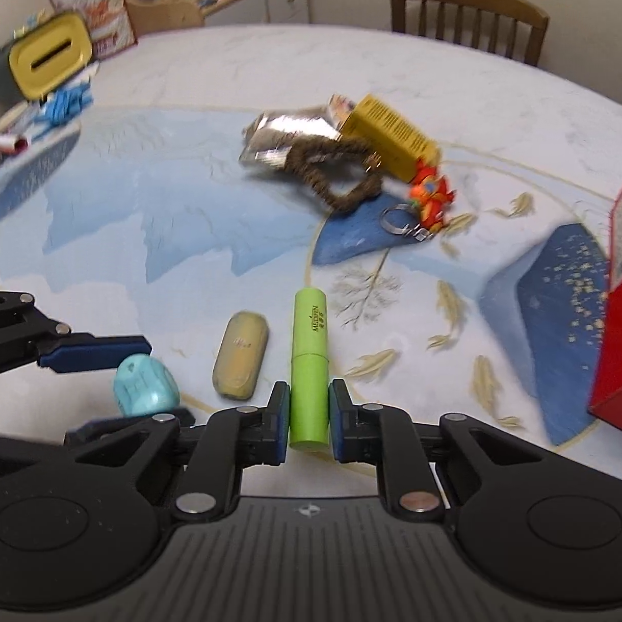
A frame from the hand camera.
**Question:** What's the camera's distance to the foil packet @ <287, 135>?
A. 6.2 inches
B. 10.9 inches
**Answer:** B

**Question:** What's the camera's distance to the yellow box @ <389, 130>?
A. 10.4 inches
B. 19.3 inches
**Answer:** A

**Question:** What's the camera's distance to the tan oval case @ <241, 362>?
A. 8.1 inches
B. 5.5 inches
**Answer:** A

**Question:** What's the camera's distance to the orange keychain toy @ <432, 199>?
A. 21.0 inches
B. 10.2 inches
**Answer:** B

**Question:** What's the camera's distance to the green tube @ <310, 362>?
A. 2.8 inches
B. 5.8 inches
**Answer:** B

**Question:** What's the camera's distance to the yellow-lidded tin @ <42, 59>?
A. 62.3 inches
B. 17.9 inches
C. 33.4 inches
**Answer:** B

